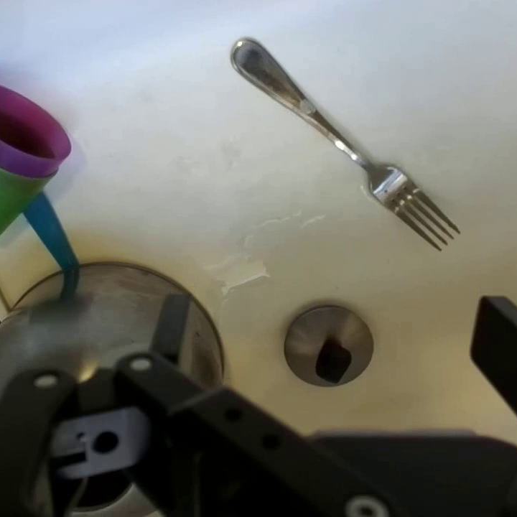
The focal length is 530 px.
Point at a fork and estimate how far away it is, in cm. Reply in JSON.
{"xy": [398, 194], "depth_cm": 40.5}
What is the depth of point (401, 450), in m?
0.09
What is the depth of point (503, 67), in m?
0.38
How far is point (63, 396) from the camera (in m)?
0.10
